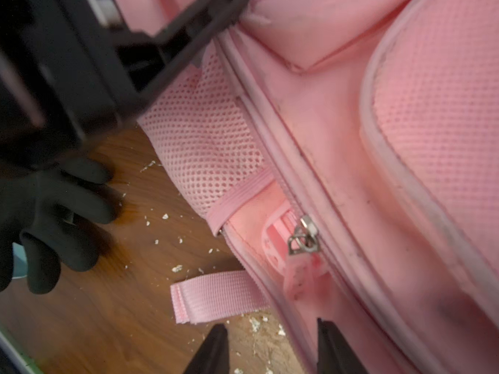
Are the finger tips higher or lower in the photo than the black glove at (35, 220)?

lower

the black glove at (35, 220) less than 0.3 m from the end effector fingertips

yes

